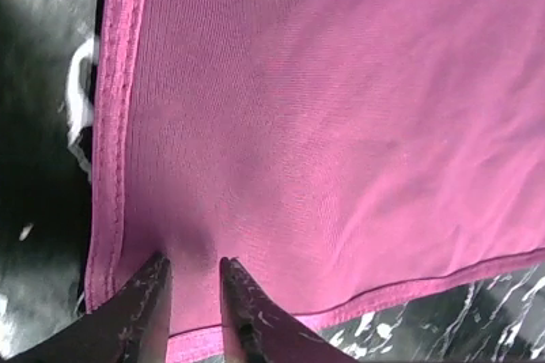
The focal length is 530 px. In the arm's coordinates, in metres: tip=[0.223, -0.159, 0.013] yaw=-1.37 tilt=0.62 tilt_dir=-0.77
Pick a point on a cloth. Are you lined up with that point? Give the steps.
Cloth: at (364, 95)
Where the gripper would land if lowered vertically: (180, 257)
Gap right in the image ≈ 0.066 m
Gap up in the image ≈ 0.038 m
Image right, in the arm's axes = (cos(yaw), sin(yaw)) = (cos(-1.37), sin(-1.37)) = (0.199, -0.980)
Image up, in the arm's axes = (-sin(yaw), cos(yaw)) = (0.980, 0.199)
Move = gap right · image right + gap up · image up = 0.066 · (0.199, -0.980) + 0.038 · (0.980, 0.199) = (0.050, -0.057) m
New position = tip + move = (0.223, -0.159) + (0.050, -0.057) = (0.273, -0.216) m
Distance to move = √(0.050² + (-0.057)²) = 0.076 m
Lined up (within 0.02 m)? 0.076 ≥ 0.02, so no
